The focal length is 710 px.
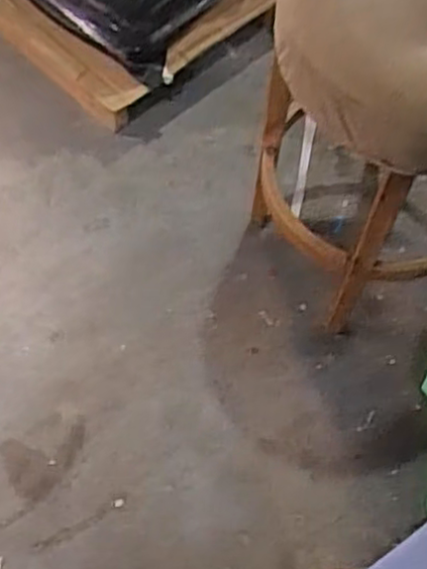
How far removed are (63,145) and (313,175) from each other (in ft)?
1.914

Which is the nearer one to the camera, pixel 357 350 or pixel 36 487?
pixel 36 487

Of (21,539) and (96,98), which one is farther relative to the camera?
(96,98)

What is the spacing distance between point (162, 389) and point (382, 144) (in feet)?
2.062

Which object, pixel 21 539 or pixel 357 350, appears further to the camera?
pixel 357 350

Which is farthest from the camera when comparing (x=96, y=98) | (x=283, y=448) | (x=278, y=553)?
(x=96, y=98)

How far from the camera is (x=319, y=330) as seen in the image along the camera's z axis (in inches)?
56.52

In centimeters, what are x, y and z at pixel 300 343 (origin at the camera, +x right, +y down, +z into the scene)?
(17.3, 12.3, 142.9)

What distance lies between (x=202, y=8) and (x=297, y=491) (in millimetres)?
1047

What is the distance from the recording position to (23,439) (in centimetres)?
131.3

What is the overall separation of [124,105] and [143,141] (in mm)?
98

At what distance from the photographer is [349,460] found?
4.276ft

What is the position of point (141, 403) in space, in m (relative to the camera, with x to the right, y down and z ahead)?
(-0.140, 0.232, 1.346)

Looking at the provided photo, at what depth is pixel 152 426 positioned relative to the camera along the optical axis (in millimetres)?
1321

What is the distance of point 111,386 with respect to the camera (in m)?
1.362

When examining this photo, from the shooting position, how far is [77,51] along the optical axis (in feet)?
5.480

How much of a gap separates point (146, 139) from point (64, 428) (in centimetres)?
72.3

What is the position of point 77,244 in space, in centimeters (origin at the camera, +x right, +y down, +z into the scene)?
(-28.9, -7.7, 153.4)

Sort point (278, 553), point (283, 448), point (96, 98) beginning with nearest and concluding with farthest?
point (278, 553)
point (283, 448)
point (96, 98)

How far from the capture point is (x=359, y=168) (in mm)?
1620

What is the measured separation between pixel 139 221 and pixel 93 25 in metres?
0.411

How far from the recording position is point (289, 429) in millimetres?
1333

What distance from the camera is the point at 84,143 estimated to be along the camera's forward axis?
5.645 feet
